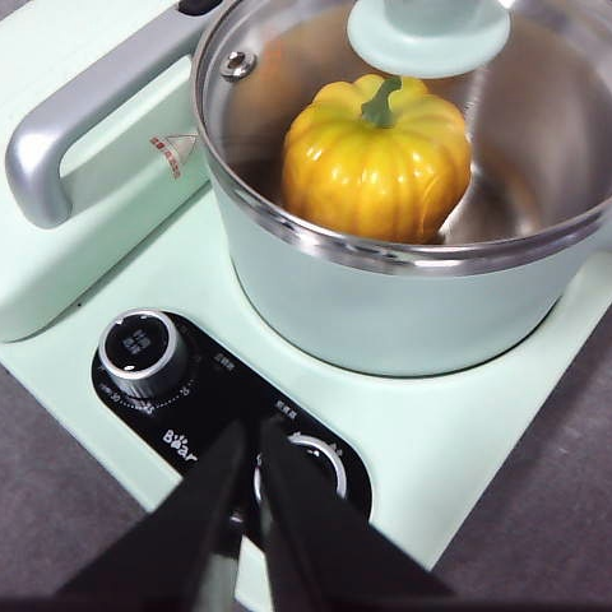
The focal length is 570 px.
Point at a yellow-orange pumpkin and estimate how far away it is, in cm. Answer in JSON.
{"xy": [378, 158], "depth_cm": 22.4}
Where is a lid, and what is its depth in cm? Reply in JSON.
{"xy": [265, 65], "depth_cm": 23.6}
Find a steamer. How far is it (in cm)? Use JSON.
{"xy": [393, 307], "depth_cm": 18.9}
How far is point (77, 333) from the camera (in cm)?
26.4
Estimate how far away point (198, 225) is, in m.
0.290
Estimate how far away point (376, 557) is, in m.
0.073
